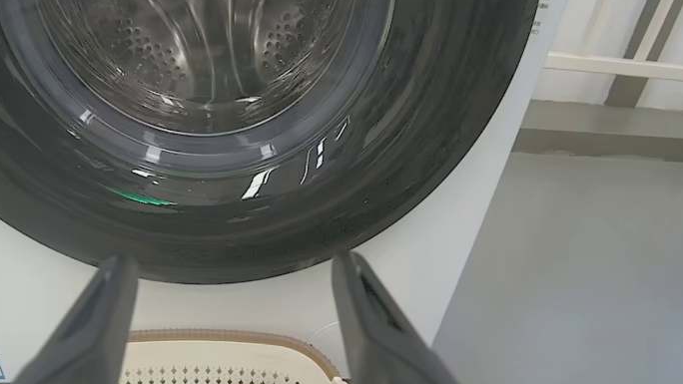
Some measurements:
If you measured straight from point 635,43 to point 177,327 with a ruler, what would you get? Answer in centimetres. No need to be exact.
Answer: 153 cm
Looking at this photo, is point 635,43 or point 10,18 farther from where the picture was taken?
Answer: Point 635,43
I need to know: is point 177,327 nearer the camera than point 414,86 is? Answer yes or no.
Answer: No
What is the depth value of point 266,242? Answer in centimetres. No need to be exact.
Answer: 44 cm
how far is it point 266,242 to point 10,18
Answer in centimetres. No need to be exact.
Answer: 28 cm
Is it more than 62 cm from the camera to point 410,50? Answer yes or no.
Answer: No
